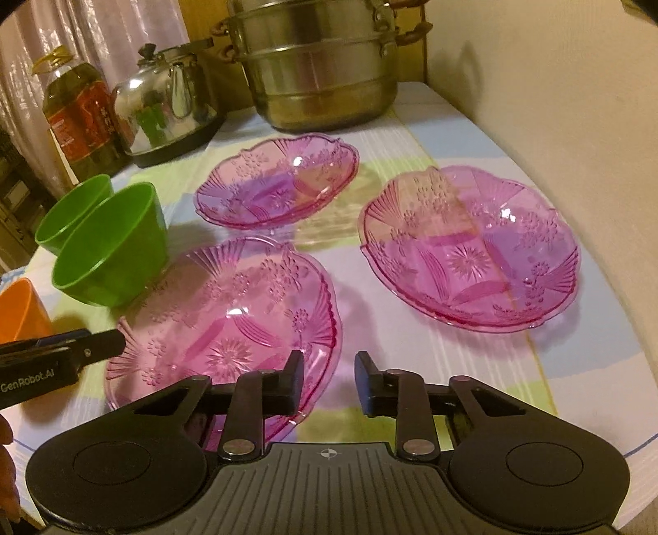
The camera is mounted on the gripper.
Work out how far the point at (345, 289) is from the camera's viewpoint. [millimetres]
approximately 250 mm
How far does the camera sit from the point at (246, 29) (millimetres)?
approximately 322 mm
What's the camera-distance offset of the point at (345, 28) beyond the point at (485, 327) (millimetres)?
approximately 142 mm
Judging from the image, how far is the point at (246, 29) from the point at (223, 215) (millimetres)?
approximately 303 mm
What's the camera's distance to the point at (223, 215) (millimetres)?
approximately 309 mm
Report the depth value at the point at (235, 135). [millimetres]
approximately 510 mm
